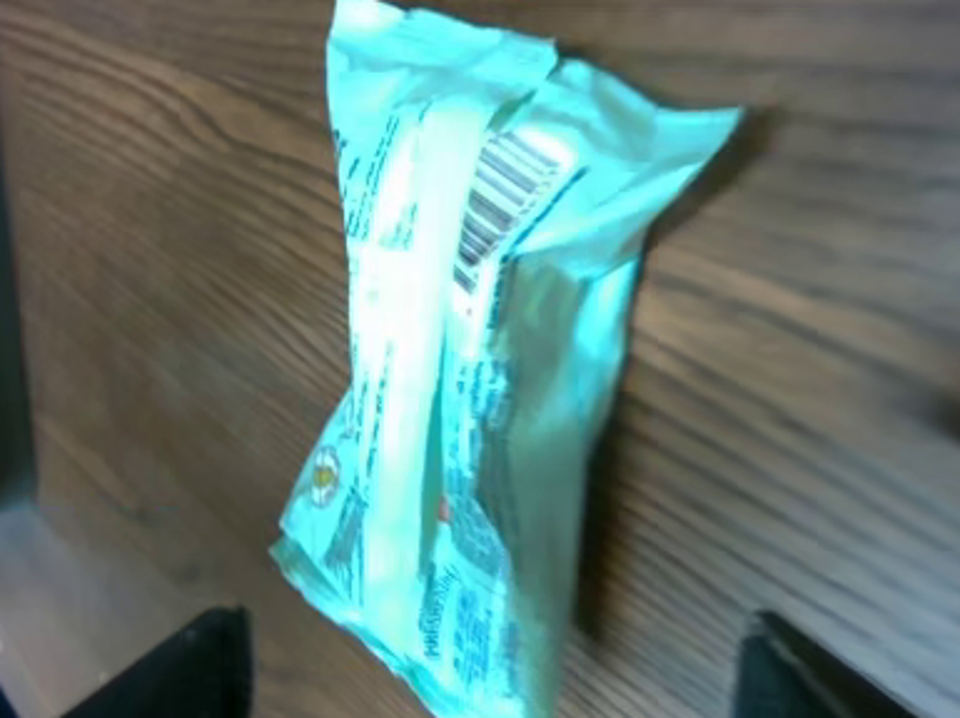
<question>depth from camera for the teal packet located at (x=517, y=163)</question>
<answer>Depth: 12.0 cm.</answer>
<question>Sideways, where's the teal packet located at (x=517, y=163) compared to the fingertips?</question>
<answer>About 0.4 cm to the right.</answer>
